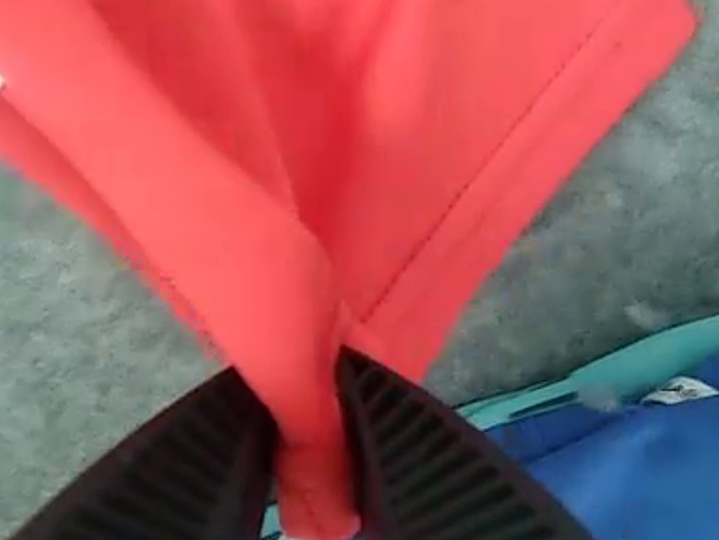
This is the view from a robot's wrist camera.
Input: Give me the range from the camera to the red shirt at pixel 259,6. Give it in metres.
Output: The red shirt at pixel 259,6 sits 0.168m from the camera.
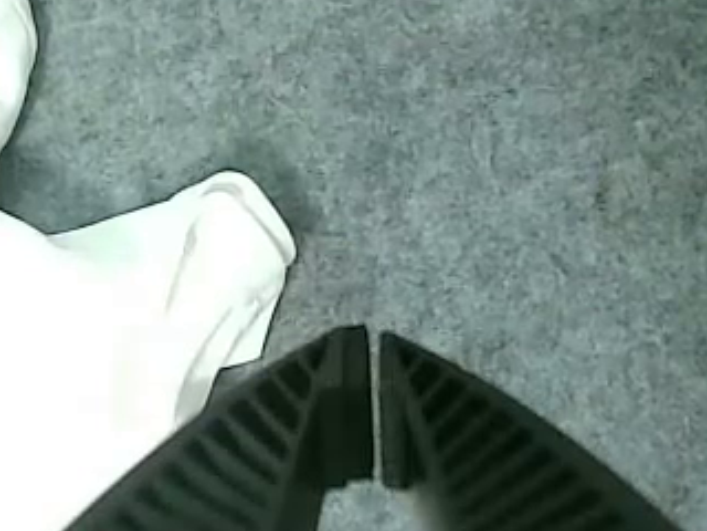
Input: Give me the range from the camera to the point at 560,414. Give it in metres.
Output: The point at 560,414 sits 0.284m from the camera.
